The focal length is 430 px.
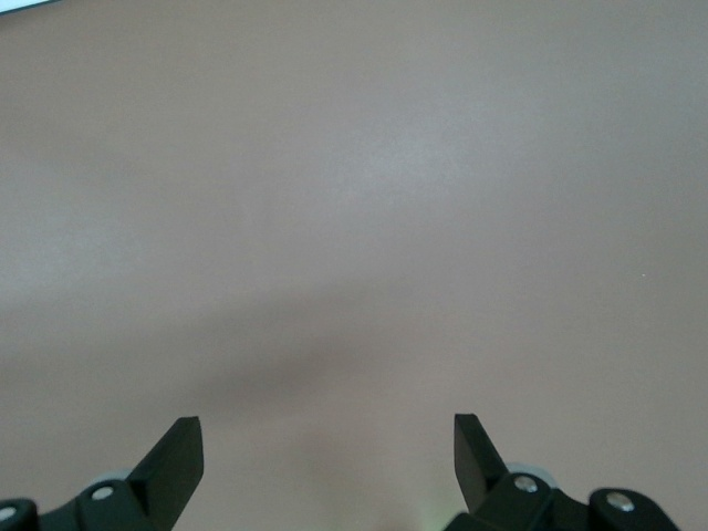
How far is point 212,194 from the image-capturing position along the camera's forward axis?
2.089 feet

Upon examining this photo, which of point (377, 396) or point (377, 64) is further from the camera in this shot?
point (377, 396)

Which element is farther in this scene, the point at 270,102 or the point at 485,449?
the point at 270,102

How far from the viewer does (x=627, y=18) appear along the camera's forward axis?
1.958ft

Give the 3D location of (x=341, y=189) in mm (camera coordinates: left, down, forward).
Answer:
(23, -115, 633)

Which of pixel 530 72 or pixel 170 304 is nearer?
pixel 530 72

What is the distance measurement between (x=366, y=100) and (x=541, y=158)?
0.882 ft

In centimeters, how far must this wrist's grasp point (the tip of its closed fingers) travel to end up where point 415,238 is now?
49.8

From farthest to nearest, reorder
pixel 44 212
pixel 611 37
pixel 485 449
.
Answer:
1. pixel 44 212
2. pixel 611 37
3. pixel 485 449

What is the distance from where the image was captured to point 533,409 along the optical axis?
26.42 inches

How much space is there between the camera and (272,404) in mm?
676

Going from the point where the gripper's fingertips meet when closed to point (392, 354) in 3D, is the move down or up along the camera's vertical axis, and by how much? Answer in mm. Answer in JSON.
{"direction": "down", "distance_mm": 75}

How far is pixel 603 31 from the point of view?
599 mm

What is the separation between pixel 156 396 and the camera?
2.223 ft

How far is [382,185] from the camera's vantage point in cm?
63.2

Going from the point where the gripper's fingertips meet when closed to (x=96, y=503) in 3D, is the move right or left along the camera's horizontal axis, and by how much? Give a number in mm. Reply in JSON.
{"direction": "left", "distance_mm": 51}

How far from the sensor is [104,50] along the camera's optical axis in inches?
24.10

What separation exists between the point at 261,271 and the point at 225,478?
347mm

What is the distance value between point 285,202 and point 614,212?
48.8 centimetres

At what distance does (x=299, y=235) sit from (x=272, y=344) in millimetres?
175

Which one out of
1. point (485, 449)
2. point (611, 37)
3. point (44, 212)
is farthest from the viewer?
point (44, 212)

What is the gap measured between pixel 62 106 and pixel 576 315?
83.0 cm

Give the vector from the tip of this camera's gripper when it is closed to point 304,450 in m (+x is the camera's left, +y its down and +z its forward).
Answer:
(0.073, 0.235, 0.521)

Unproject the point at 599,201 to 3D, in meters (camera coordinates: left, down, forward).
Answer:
(-0.359, -0.097, 0.630)

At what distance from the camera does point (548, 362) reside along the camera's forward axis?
0.661 m

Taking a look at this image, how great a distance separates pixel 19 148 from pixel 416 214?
23.57 inches

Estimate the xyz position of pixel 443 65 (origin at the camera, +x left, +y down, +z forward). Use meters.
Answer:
(-0.123, -0.288, 0.609)
